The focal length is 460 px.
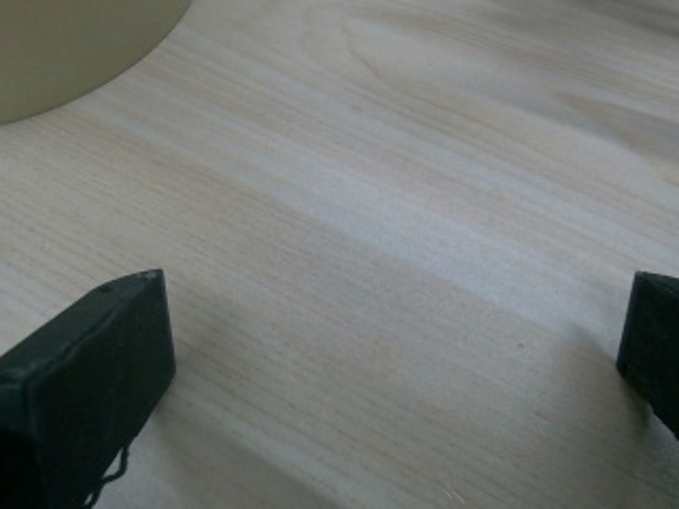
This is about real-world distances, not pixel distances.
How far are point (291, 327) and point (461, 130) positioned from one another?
70mm

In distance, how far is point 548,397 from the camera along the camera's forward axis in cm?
9.2

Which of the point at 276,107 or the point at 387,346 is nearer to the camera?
the point at 387,346

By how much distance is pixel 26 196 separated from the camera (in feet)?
0.391

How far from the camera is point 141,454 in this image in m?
0.090

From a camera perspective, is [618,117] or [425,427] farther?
[618,117]

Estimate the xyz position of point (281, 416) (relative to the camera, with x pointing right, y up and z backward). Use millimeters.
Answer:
(-12, -32, -92)

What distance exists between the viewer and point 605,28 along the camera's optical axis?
0.143 metres

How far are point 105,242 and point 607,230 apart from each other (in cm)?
12.1

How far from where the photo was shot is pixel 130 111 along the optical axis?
0.431 feet

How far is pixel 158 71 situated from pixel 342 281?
0.089 m

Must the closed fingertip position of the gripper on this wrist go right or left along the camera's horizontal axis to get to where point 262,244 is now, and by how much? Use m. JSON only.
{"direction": "left", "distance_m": 0.030}

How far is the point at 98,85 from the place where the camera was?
5.35 inches

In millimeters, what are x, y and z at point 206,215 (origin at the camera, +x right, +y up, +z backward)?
(-33, 10, -115)

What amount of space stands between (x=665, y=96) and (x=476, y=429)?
0.111 m

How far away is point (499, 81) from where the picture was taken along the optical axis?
0.133 m

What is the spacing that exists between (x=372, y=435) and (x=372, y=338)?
20 mm

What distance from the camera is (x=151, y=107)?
13.2 centimetres

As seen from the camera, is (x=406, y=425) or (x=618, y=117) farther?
(x=618, y=117)

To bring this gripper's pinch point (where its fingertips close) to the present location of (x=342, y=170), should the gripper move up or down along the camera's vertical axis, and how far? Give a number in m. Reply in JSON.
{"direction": "up", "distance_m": 0.028}

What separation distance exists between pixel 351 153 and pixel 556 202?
0.176 feet

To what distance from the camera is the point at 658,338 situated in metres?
0.073

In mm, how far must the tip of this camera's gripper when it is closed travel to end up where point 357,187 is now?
25

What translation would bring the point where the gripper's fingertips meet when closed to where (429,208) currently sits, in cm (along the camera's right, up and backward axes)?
(1.1, 1.8, -0.1)

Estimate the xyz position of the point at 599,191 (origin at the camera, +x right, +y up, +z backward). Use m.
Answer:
(0.066, 0.016, -0.115)
